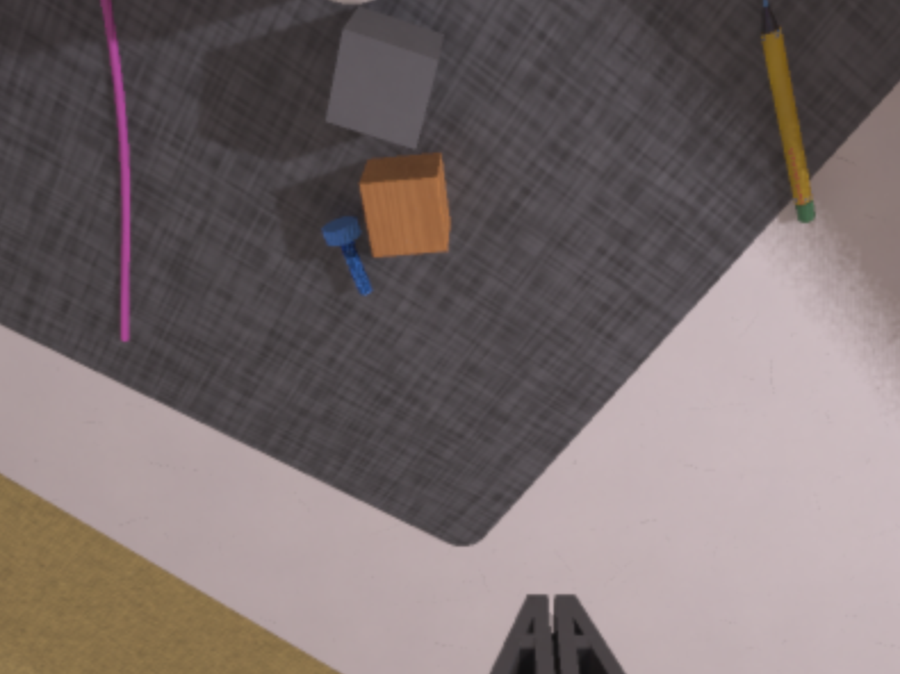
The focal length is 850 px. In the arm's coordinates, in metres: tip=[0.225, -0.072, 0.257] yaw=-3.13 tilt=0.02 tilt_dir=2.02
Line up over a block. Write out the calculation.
Block: at (383, 76)
Going straight down, the gripper lands at: (512, 114)
Offset right in the picture: about -0.056 m
Offset up in the picture: about 0.030 m
Picture right, in the arm's axes = (cos(yaw), sin(yaw)) = (cos(-3.13), sin(-3.13)) = (-1.000, -0.012)
Picture up, in the arm's axes = (-sin(yaw), cos(yaw)) = (0.012, -1.000)
Move = offset right * picture right + offset up * picture up = -0.056 * (-1.000, -0.012) + 0.030 * (0.012, -1.000) = (0.056, -0.029) m
Goal = tip + move = (0.225, -0.072) + (0.056, -0.029) = (0.281, -0.101) m
Length of the move = sqrt(0.056^2 + (-0.029)^2) = 0.063 m
Lined up before the move (within 0.02 m)? 0.063 >= 0.02, so no
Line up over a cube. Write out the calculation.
Cube: at (406, 206)
Going straight down, the gripper lands at: (512, 114)
Offset right in the picture: about -0.051 m
Offset up in the picture: about -0.033 m
Picture right, in the arm's axes = (cos(yaw), sin(yaw)) = (cos(-3.13), sin(-3.13)) = (-1.000, -0.012)
Picture up, in the arm's axes = (-sin(yaw), cos(yaw)) = (0.012, -1.000)
Move = offset right * picture right + offset up * picture up = -0.051 * (-1.000, -0.012) + (-0.033) * (0.012, -1.000) = (0.051, 0.034) m
Goal = tip + move = (0.225, -0.072) + (0.051, 0.034) = (0.276, -0.038) m
Length of the move = sqrt(0.051^2 + 0.034^2) = 0.061 m
Lined up before the move (within 0.02 m)? 0.061 >= 0.02, so no
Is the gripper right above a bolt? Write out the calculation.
Bolt: at (345, 242)
Going straight down, the gripper lands at: (512, 114)
Offset right in the picture: about -0.086 m
Offset up in the picture: about -0.060 m
Picture right, in the arm's axes = (cos(yaw), sin(yaw)) = (cos(-3.13), sin(-3.13)) = (-1.000, -0.012)
Picture up, in the arm's axes = (-sin(yaw), cos(yaw)) = (0.012, -1.000)
Move = offset right * picture right + offset up * picture up = -0.086 * (-1.000, -0.012) + (-0.060) * (0.012, -1.000) = (0.085, 0.061) m
Goal = tip + move = (0.225, -0.072) + (0.085, 0.061) = (0.310, -0.011) m
Length of the move = sqrt(0.085^2 + 0.061^2) = 0.105 m
Lined up (within 0.02 m)? 0.105 >= 0.02, so no
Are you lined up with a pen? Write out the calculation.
Pen: at (787, 114)
Going straight down, the gripper lands at: (512, 114)
Offset right in the picture: about 0.135 m
Offset up in the picture: about 0.002 m
Picture right, in the arm's axes = (cos(yaw), sin(yaw)) = (cos(-3.13), sin(-3.13)) = (-1.000, -0.012)
Picture up, in the arm's axes = (-sin(yaw), cos(yaw)) = (0.012, -1.000)
Move = offset right * picture right + offset up * picture up = 0.135 * (-1.000, -0.012) + 0.002 * (0.012, -1.000) = (-0.135, -0.004) m
Goal = tip + move = (0.225, -0.072) + (-0.135, -0.004) = (0.090, -0.076) m
Length of the move = sqrt((-0.135)^2 + (-0.004)^2) = 0.135 m
Lined up (within 0.02 m)? 0.135 >= 0.02, so no
